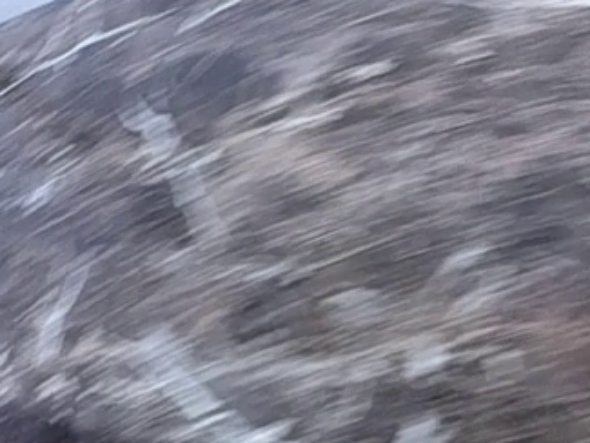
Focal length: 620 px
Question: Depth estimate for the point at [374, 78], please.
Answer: roughly 326 mm

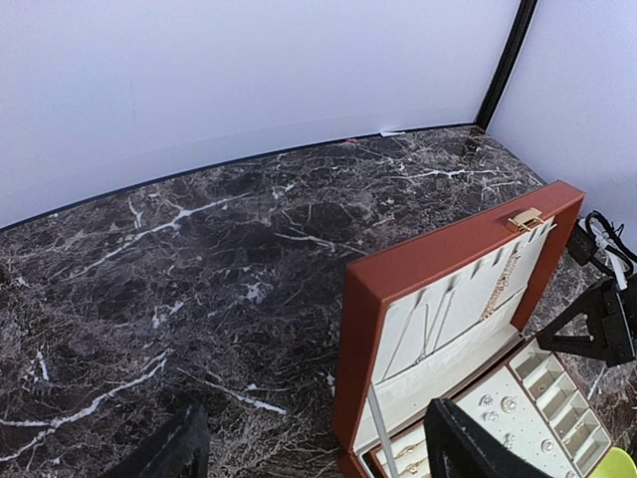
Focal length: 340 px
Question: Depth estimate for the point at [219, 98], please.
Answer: roughly 477 mm

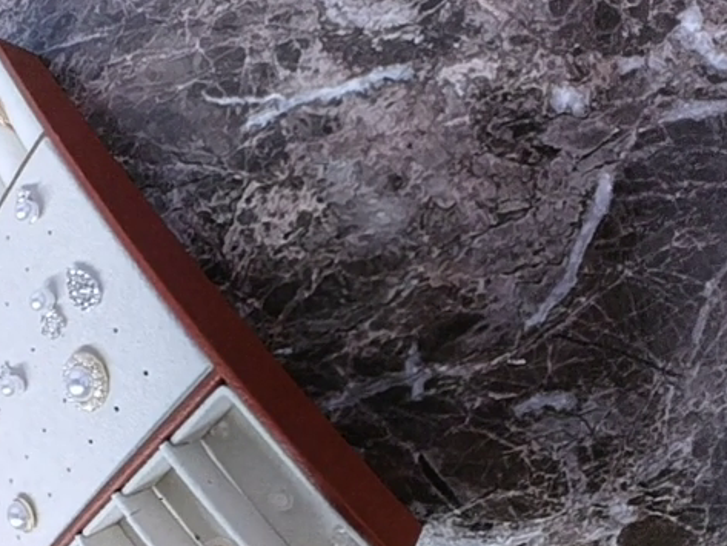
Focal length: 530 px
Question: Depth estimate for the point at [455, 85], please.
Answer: roughly 125 mm

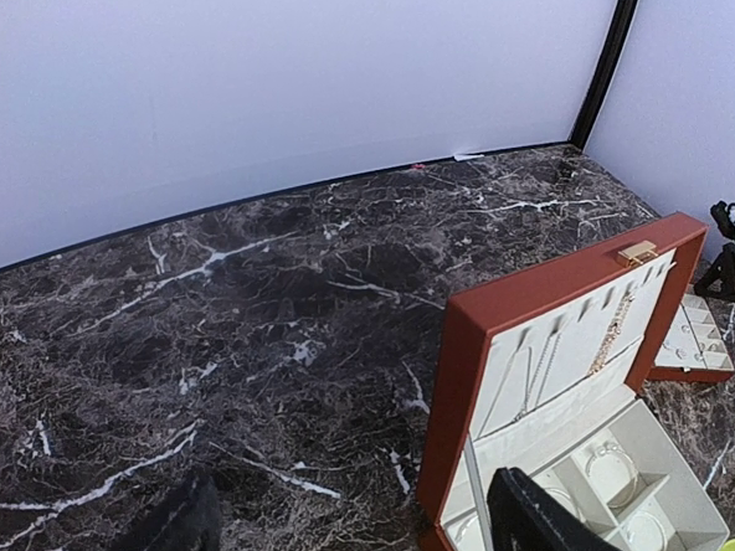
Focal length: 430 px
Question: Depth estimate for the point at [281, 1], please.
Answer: roughly 406 mm

